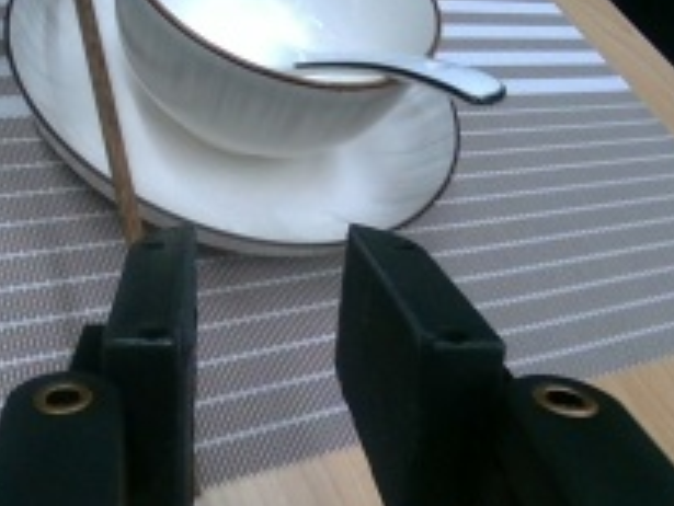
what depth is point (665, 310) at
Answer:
Estimated at 0.337 meters.
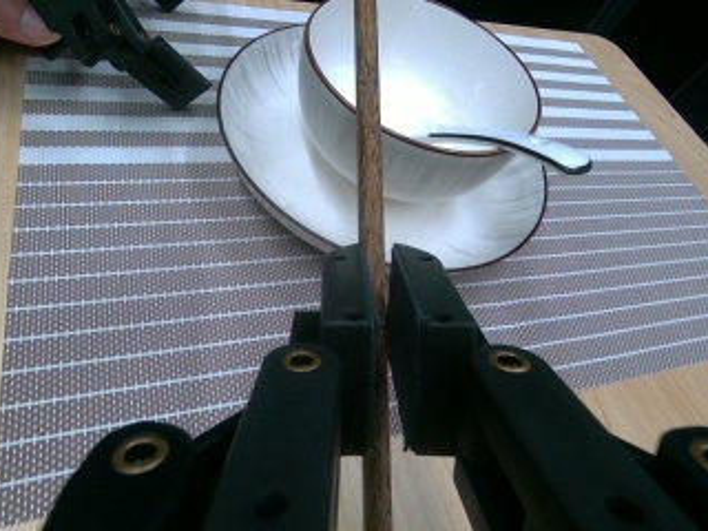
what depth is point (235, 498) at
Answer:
Estimated at 0.049 meters.
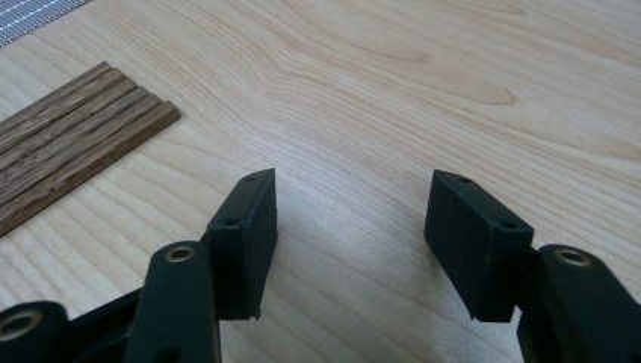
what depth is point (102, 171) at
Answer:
Estimated at 0.121 meters.
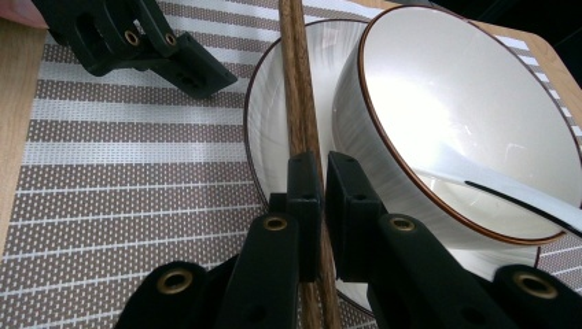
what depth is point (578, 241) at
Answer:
Estimated at 0.224 meters.
